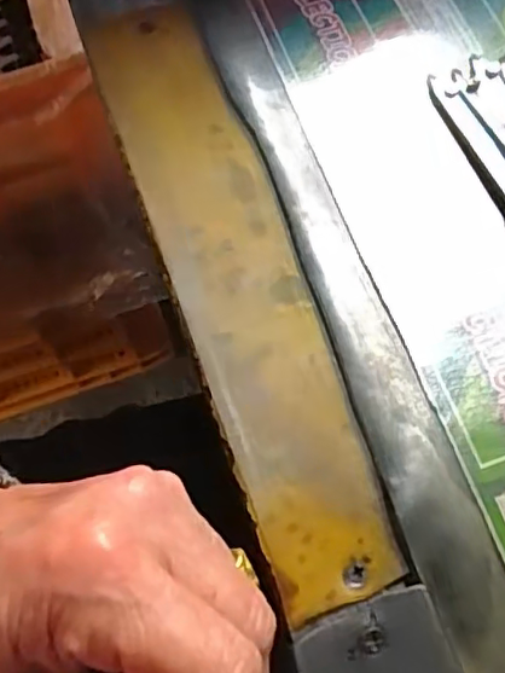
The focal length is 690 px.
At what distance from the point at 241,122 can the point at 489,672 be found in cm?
23.9

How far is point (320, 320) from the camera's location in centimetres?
28.2

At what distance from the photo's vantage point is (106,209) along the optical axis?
0.652 meters

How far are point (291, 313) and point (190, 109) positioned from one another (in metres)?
0.116

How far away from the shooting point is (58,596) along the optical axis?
0.163m

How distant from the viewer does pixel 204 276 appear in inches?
11.40

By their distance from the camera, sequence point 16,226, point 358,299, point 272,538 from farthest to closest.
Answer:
1. point 16,226
2. point 358,299
3. point 272,538

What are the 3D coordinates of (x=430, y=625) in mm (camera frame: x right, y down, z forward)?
(58, 91, 231)

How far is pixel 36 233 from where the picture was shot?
647 mm

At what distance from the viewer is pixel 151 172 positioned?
1.021 feet

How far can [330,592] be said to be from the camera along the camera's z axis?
0.245m

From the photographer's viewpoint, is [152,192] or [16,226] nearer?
[152,192]

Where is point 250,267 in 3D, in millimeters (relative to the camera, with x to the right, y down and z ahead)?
(0, -30, 292)

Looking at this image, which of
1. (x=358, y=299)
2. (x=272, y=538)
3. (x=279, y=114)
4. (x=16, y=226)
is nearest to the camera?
(x=272, y=538)

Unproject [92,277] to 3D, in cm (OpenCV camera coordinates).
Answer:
(-15.6, -6.2, 69.8)

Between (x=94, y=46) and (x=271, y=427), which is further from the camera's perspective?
(x=94, y=46)

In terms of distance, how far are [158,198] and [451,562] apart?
0.187 metres

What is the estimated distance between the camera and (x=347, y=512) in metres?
0.254

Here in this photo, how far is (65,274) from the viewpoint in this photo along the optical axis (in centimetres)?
69.2

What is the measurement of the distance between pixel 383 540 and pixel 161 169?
18.1 cm

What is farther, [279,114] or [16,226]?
[16,226]

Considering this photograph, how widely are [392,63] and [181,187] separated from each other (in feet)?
0.405

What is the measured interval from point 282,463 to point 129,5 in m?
0.244
